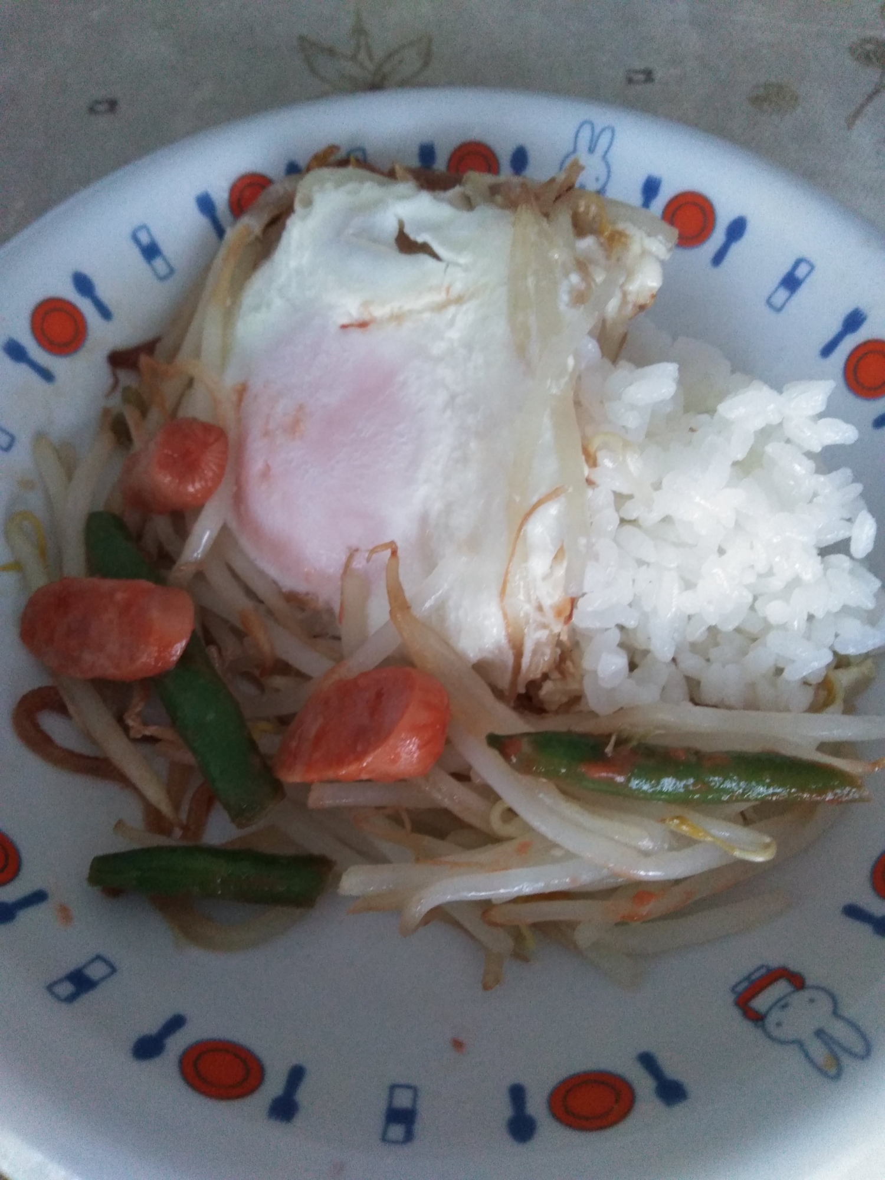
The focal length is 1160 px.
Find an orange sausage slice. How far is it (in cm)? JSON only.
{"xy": [366, 729], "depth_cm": 19.5}
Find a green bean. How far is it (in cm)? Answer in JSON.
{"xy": [674, 770], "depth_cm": 19.2}
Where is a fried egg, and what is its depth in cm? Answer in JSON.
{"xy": [427, 399], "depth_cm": 21.6}
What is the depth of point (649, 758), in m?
0.193
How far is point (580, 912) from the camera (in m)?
0.195
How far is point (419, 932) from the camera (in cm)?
19.6
